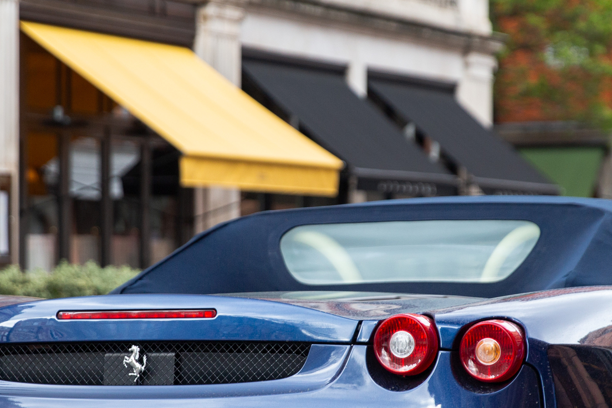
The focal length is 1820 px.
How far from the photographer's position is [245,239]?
540 cm

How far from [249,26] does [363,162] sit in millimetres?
2726

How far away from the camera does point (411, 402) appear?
3736 mm

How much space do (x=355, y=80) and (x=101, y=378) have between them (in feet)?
80.7

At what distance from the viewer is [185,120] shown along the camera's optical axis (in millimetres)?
22200

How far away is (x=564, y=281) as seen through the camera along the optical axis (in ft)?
15.2

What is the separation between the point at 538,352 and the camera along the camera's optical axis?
3.79 m

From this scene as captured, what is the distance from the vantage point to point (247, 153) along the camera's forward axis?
22283mm

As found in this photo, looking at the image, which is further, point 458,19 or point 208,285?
point 458,19

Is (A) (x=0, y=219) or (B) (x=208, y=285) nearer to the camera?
(B) (x=208, y=285)

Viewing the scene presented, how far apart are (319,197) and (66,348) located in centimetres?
2476

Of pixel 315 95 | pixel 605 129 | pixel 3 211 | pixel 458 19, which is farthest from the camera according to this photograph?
pixel 605 129

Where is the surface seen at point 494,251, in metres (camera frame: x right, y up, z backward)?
(0.50, -0.13, -4.88)

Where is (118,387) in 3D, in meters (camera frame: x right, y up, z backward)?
(-0.41, -0.40, -3.97)

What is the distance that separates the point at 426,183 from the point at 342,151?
1.76m

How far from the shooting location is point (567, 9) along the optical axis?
36.5 metres

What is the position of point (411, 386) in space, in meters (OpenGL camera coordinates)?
(0.22, -0.38, -3.77)

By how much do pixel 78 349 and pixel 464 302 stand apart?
0.87 meters

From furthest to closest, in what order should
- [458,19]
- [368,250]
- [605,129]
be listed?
1. [605,129]
2. [458,19]
3. [368,250]

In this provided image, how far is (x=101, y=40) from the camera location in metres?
23.2

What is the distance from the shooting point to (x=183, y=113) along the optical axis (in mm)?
22330

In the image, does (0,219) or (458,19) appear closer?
(0,219)

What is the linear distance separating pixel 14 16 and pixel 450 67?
36.0 feet
